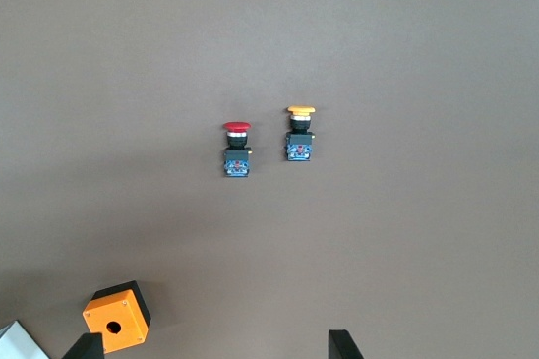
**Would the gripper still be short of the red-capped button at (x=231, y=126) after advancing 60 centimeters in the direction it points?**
No.

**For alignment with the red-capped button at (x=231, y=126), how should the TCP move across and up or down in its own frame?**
Right 0.1 centimeters, up 11.8 centimeters.

